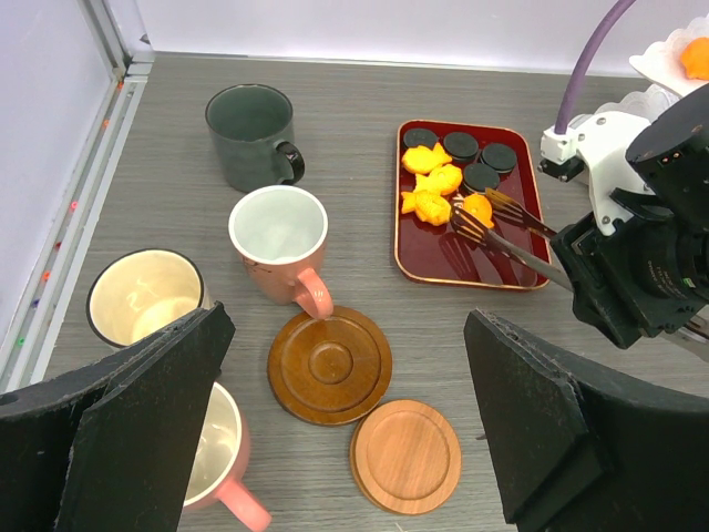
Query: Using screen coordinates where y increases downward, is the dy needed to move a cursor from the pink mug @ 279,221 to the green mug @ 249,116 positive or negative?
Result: negative
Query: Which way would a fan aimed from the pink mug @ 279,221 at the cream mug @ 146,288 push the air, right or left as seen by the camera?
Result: left
